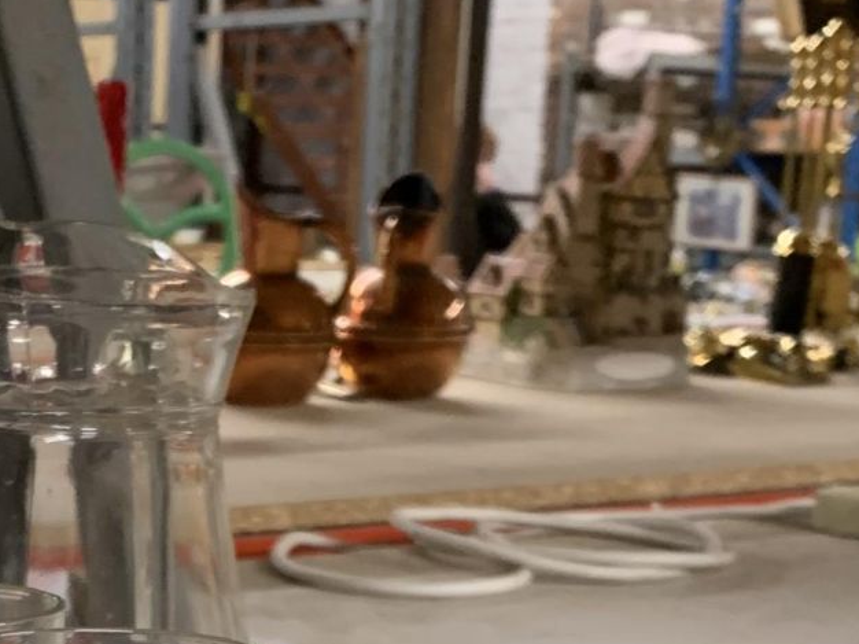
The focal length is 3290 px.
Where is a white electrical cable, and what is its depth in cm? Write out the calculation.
Pixel: (513, 548)
Edges: (271, 559), (725, 544)
Span in the image = sqrt((725 - 271)^2 + (559 - 544)^2) = 454 px
Physical span ≈ 25.0 cm
Distance = focal length * physical span / span in the image = 3290 * 25.0 / 454 = 181.2 cm
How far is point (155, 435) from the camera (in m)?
1.31
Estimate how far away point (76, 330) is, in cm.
132.6
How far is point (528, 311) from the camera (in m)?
2.36
